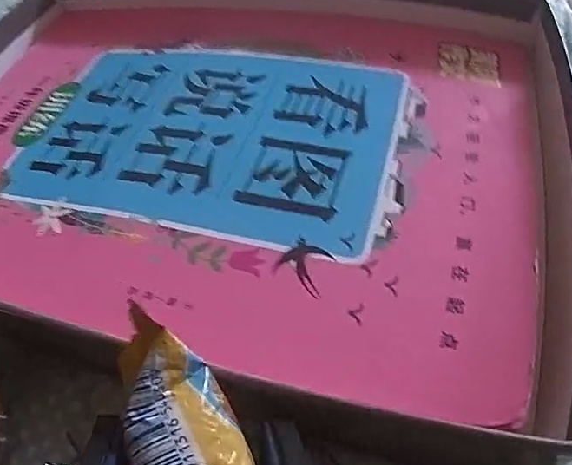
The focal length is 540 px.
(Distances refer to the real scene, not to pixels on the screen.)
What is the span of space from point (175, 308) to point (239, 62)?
139 mm

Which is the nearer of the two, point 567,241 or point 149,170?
point 567,241

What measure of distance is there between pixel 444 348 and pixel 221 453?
0.080 m

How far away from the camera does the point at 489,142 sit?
0.205m

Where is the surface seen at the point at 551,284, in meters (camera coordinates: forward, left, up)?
(0.154, -0.085, -0.014)

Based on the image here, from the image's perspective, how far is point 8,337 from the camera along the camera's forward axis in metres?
0.160

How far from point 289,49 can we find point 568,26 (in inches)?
6.62

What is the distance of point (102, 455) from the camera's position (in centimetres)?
9.3

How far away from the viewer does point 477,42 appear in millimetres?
250

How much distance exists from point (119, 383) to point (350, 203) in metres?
0.099

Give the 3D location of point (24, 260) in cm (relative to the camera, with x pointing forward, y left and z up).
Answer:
(18.4, 9.8, -0.9)

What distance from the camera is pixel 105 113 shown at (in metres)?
0.238

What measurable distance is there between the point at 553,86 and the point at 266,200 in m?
0.134

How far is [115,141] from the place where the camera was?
22.2cm

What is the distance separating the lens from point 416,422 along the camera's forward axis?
109 mm

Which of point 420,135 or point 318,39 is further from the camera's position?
point 318,39

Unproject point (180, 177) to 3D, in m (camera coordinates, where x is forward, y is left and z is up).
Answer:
(0.204, 0.040, 0.022)

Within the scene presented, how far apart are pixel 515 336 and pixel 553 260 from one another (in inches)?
1.23

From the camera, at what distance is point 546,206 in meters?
0.178

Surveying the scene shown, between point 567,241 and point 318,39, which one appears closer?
point 567,241

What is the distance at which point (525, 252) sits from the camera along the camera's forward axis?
168 millimetres

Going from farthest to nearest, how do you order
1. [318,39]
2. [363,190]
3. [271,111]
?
[318,39] → [271,111] → [363,190]

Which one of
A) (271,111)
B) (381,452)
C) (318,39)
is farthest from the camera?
(318,39)
